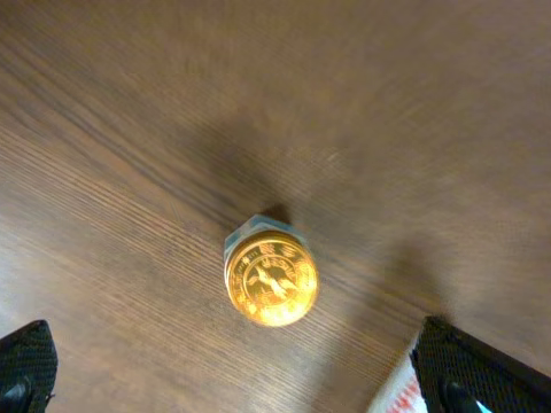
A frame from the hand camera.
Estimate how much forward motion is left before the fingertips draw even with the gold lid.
About 5.7cm.
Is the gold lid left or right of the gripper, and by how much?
Right by 1.5cm.
